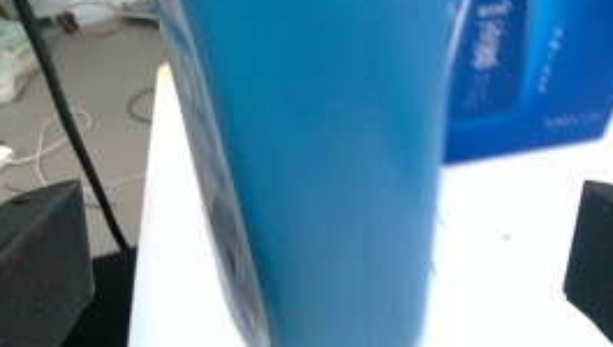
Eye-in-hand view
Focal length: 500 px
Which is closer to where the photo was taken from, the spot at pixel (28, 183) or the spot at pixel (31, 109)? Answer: the spot at pixel (28, 183)
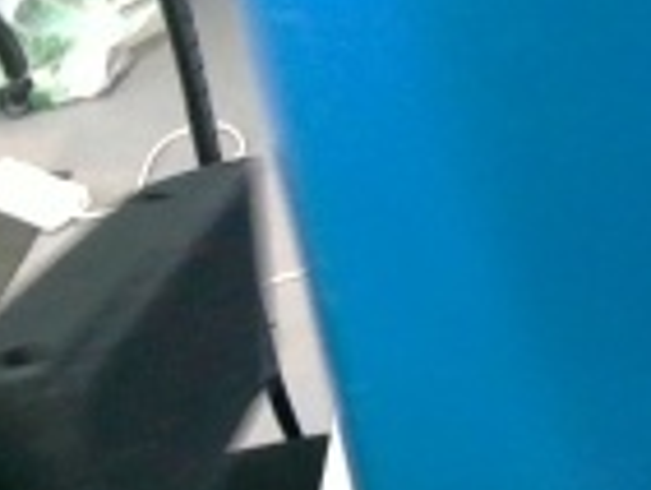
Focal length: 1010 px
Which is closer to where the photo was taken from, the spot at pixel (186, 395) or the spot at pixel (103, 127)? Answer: the spot at pixel (186, 395)
